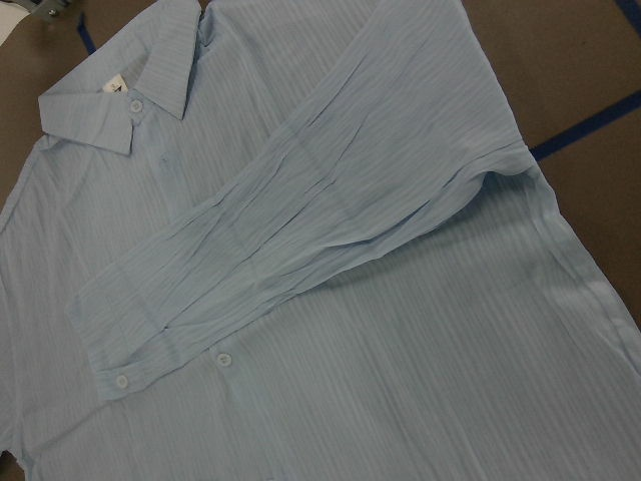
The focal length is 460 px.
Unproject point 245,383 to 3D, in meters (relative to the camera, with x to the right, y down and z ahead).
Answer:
(-0.064, 0.122, 0.391)

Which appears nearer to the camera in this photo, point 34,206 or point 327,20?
point 327,20

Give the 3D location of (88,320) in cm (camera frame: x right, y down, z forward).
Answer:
(-22.9, 8.0, 45.5)

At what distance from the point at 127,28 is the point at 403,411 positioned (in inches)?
17.15

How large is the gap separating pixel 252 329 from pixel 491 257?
0.198m

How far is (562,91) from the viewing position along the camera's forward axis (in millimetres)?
316

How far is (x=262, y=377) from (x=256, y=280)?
8.1 centimetres

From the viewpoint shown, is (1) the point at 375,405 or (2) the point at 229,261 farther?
(2) the point at 229,261

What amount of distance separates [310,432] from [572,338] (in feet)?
0.672

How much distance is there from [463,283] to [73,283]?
1.234ft

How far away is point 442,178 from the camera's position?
0.327 metres

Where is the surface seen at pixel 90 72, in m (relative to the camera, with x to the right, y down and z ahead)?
(-0.236, -0.170, 0.473)

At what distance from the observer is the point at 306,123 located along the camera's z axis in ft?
1.251

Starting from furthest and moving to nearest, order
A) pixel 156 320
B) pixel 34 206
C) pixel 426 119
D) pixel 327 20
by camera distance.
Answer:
pixel 34 206 > pixel 156 320 > pixel 327 20 > pixel 426 119

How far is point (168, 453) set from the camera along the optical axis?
41.5cm

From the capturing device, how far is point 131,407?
1.419ft

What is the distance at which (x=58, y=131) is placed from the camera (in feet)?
1.577

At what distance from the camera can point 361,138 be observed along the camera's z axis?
1.192 feet

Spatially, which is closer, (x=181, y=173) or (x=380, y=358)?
(x=380, y=358)

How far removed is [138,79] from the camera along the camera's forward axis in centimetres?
44.9

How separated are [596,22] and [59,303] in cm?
52.5

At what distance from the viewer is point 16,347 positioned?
492 millimetres

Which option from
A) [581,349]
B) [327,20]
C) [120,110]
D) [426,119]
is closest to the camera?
[581,349]
